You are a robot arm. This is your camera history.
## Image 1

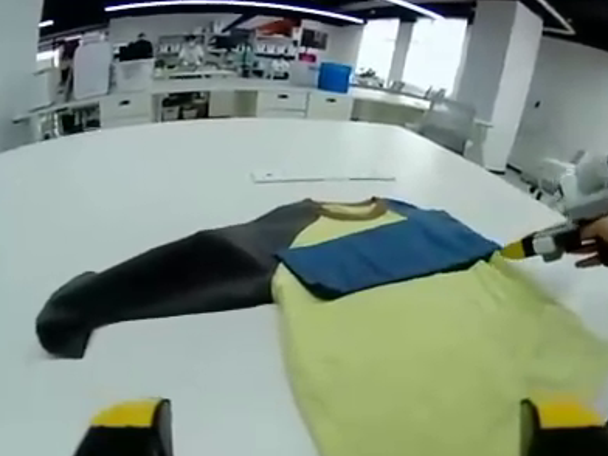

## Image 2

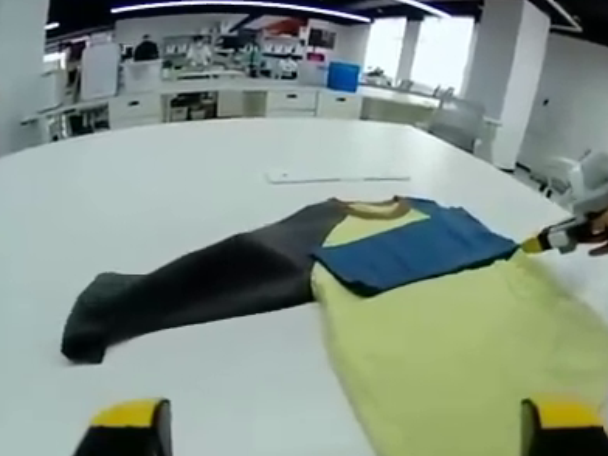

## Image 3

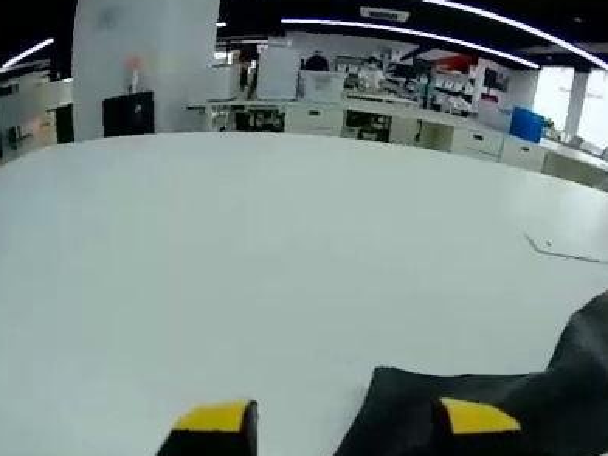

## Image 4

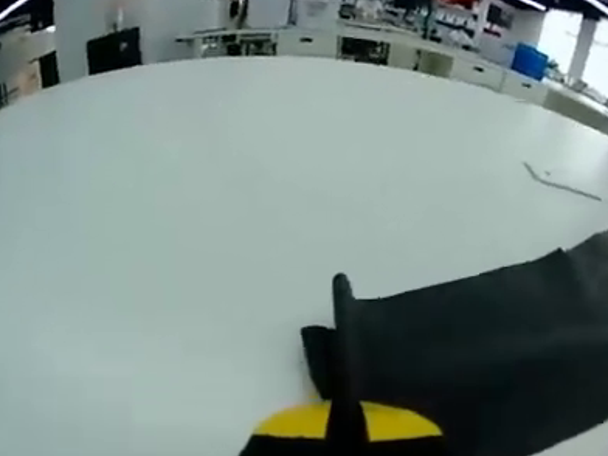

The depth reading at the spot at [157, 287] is 191 millimetres.
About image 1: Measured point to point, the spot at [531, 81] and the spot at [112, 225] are 5421 millimetres apart.
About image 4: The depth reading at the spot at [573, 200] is 322 millimetres.
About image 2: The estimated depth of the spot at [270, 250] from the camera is 339 millimetres.
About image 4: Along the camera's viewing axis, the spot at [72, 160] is 360 millimetres out.
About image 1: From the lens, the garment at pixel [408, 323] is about 291 millimetres away.
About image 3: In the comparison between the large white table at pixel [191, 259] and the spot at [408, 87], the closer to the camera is the large white table at pixel [191, 259].
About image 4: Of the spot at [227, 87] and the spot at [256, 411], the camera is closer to the spot at [256, 411].
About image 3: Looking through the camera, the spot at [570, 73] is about 4003 millimetres away.
